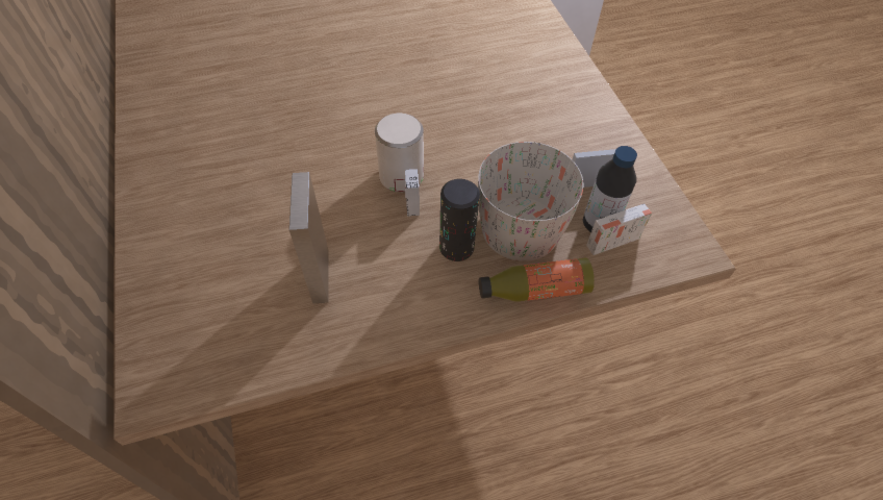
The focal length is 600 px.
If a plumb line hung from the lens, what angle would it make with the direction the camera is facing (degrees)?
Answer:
35
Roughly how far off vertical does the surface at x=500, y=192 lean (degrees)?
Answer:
10
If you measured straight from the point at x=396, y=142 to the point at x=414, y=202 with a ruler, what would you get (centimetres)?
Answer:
9.7
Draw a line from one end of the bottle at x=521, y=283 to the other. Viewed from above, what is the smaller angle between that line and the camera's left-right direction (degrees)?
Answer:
8
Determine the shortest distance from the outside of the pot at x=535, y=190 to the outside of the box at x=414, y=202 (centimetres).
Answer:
8.9
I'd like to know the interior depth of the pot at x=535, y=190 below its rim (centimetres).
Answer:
11.2
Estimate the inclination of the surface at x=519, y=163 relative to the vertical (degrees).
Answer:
5
